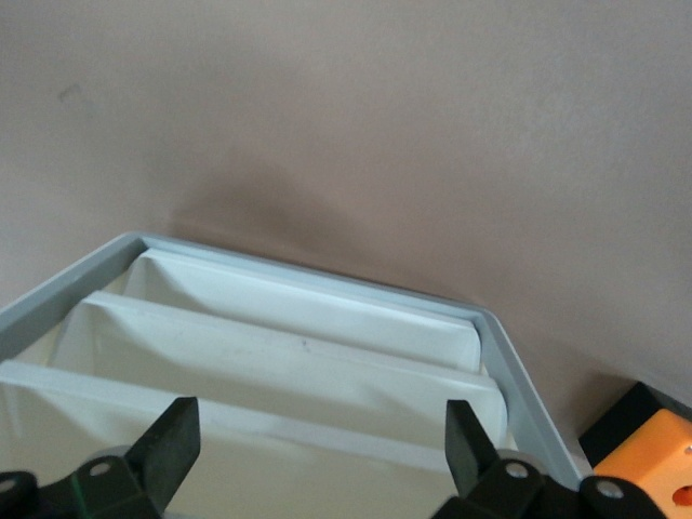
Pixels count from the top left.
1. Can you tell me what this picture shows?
A grey-rimmed container with white compartments sits against a plain beige-grey surface, with black gripper fingers in front and an orange and black object at the right edge.
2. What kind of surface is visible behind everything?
A plain, smooth beige-grey surface
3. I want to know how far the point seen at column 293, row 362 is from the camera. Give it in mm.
Approx. 251 millimeters
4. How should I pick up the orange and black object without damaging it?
Grip it gently by its sides and lift it slowly clear of whatever is next to it.
